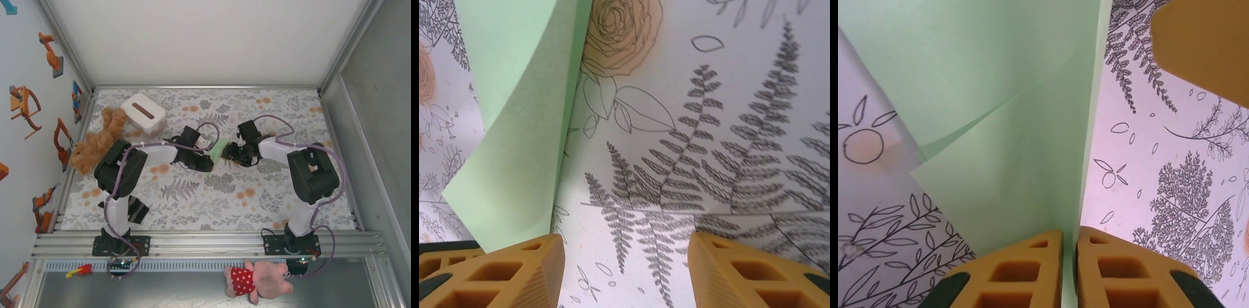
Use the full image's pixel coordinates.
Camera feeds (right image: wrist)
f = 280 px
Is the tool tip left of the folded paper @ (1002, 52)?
no

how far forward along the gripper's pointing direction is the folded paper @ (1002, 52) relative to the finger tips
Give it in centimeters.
1.6 cm

